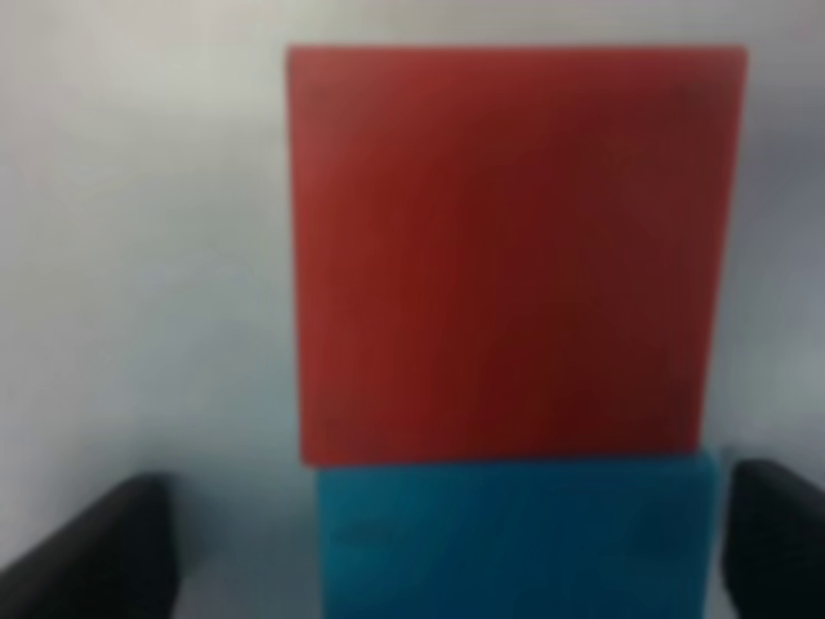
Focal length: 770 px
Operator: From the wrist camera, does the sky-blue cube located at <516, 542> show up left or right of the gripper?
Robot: Right
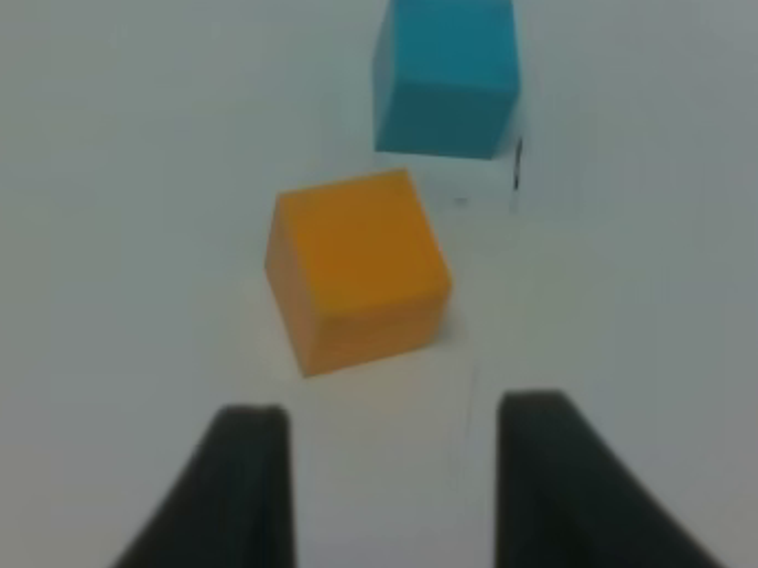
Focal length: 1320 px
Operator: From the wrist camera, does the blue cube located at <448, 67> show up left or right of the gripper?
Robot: Right
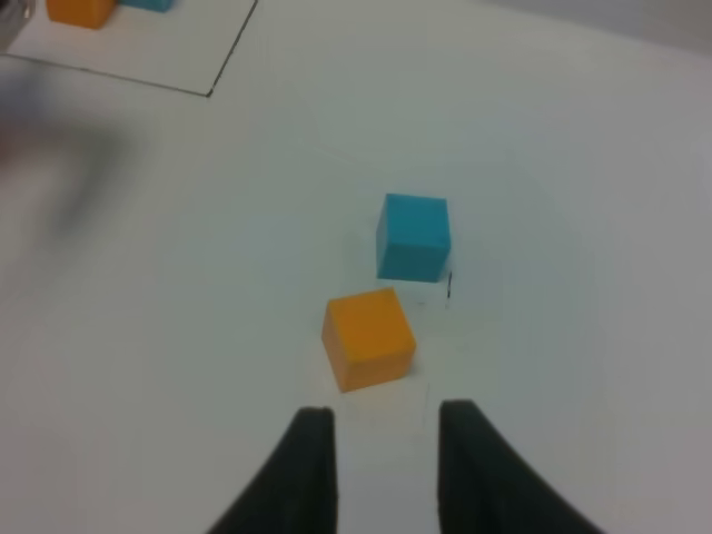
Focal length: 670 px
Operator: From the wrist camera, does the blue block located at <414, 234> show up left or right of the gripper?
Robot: Right
